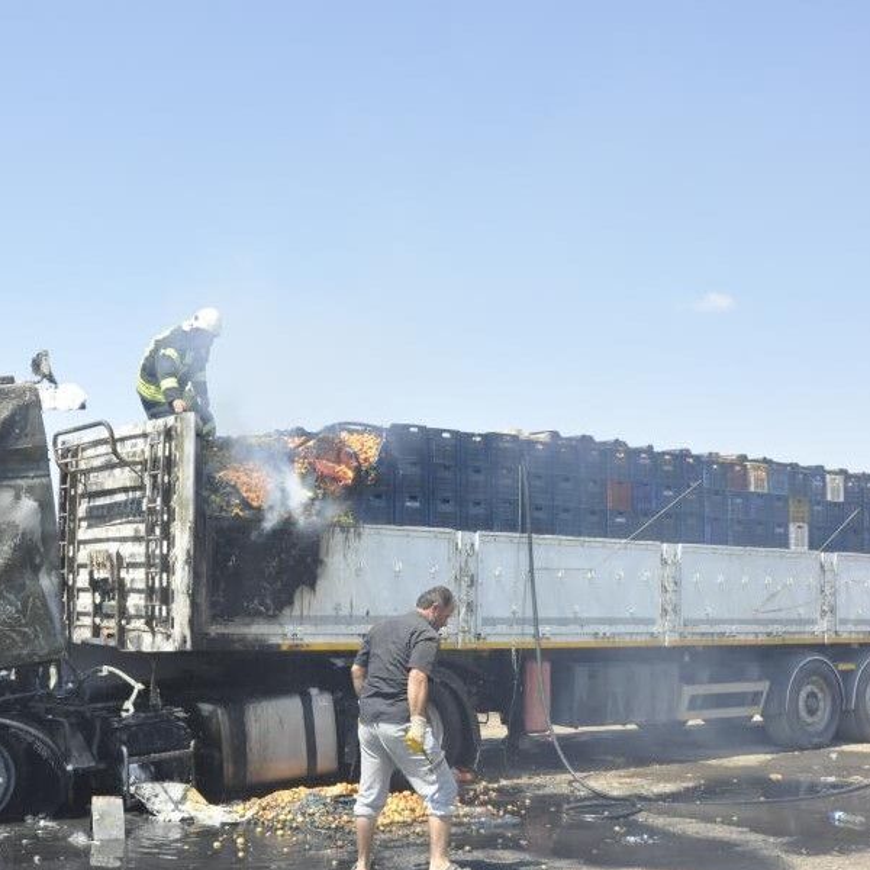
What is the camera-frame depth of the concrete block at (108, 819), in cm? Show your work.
Edge pixels: (108, 795), (108, 841)
Actual size parallel to the image plane ≈ 32.1 cm
Size in the image = 841 - 795 = 46 px
Focal length ≈ 1230 px
Distance from the camera = focal length × actual size / size in the image = 1230 × 32.1 / 46 = 858.3 cm
